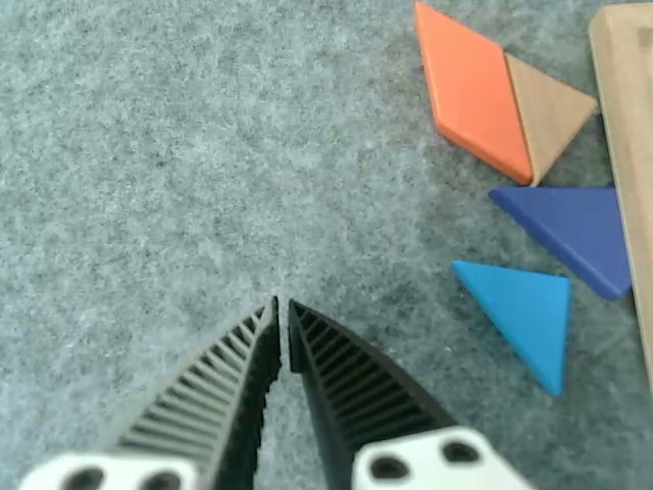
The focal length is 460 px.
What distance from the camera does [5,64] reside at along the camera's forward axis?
0.629 ft

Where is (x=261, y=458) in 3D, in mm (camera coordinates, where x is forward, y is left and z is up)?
(140, 19, -64)

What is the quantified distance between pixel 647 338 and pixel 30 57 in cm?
24.3

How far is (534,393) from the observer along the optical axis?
13.2 cm

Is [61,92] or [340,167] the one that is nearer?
[340,167]

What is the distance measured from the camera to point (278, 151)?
0.16 m

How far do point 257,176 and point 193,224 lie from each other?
0.03 metres

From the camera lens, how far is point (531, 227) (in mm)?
137

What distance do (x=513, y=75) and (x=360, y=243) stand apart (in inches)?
2.84

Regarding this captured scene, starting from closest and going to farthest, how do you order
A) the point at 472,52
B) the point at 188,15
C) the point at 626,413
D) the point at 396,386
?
the point at 396,386 < the point at 626,413 < the point at 472,52 < the point at 188,15

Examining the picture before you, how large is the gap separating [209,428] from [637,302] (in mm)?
118

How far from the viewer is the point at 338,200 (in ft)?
0.51

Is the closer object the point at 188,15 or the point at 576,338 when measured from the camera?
the point at 576,338

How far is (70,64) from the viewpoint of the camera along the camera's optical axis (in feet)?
0.61

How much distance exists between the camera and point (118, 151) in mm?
173

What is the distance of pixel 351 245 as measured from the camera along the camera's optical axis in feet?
0.49

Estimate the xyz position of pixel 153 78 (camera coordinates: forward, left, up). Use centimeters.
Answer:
(17.8, 6.6, 6.5)

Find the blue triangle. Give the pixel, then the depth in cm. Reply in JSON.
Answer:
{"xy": [522, 313], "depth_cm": 13.0}
